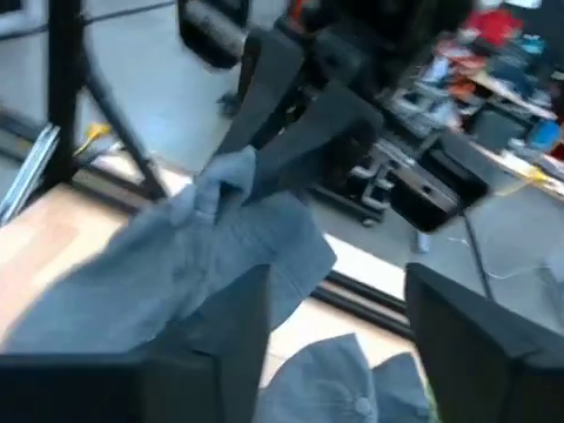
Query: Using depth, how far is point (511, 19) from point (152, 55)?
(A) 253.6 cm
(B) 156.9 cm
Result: A
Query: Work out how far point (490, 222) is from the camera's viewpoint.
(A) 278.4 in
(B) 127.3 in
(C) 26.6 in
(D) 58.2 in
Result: B
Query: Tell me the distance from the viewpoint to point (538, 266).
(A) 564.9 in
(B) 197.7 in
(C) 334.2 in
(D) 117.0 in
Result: D
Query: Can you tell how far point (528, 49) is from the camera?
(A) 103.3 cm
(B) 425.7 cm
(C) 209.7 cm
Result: B
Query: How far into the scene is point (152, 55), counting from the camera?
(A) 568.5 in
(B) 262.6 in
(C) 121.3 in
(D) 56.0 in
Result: C
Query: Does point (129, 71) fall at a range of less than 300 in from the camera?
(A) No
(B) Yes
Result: B
